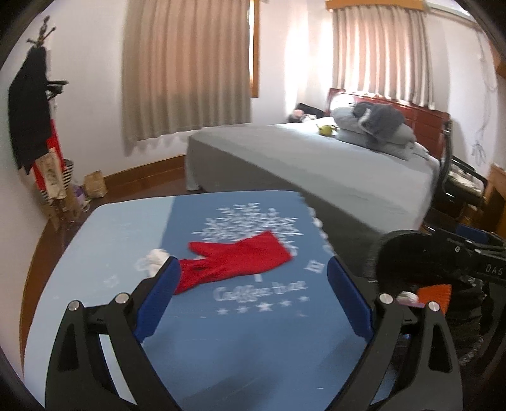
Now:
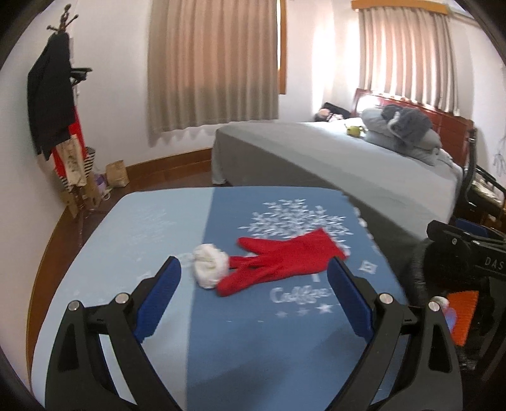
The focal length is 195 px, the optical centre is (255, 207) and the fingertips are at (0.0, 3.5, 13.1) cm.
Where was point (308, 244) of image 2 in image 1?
[253, 246]
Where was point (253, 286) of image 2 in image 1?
[198, 286]
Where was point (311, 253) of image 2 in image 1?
[256, 254]
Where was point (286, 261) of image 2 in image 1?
[230, 263]
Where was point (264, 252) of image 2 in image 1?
[210, 255]
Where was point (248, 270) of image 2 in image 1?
[194, 271]
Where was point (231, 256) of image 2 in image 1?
[180, 259]
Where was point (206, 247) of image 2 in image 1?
[156, 252]
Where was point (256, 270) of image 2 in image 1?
[201, 271]
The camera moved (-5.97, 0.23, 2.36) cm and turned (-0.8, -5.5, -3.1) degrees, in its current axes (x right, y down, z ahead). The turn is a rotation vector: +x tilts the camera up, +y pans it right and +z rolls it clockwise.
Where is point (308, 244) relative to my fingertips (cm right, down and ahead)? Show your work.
Same point in image 1: (253, 246)
Lens distortion: too large to triangulate
Depth by eye ~ 29.9 cm
Right of the camera ~ 8.6 cm
Down from the camera ~ 5.9 cm
From the fingertips = (right, down, depth) - fingertips = (8.6, 5.9, 29.9) - (0.0, 3.5, 13.1) = (8.6, 2.4, 16.8) cm
If I closed now, would that point be between the fingertips? no
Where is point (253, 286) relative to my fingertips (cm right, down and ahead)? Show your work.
Same point in image 1: (198, 286)
Lens distortion: too large to triangulate
Depth by eye ~ 24.5 cm
Right of the camera ~ -0.2 cm
Down from the camera ~ 10.6 cm
From the fingertips = (right, down, depth) - fingertips = (-0.2, 10.6, 24.5) - (0.0, 3.5, 13.1) = (-0.2, 7.1, 11.4) cm
If I closed now, would that point be between the fingertips? no
